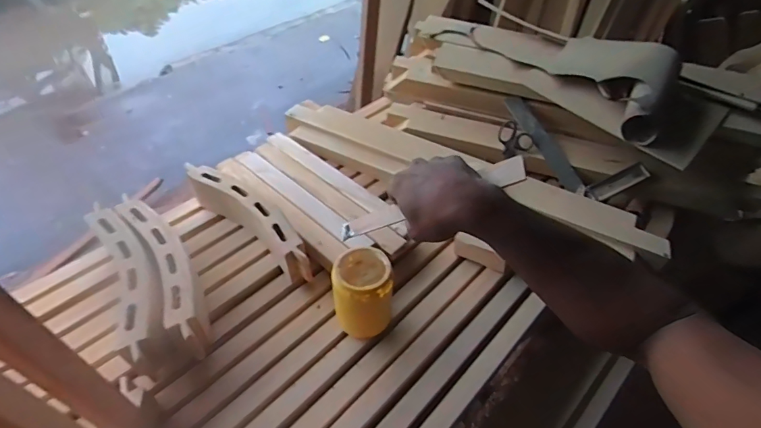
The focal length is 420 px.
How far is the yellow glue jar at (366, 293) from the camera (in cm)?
70.6
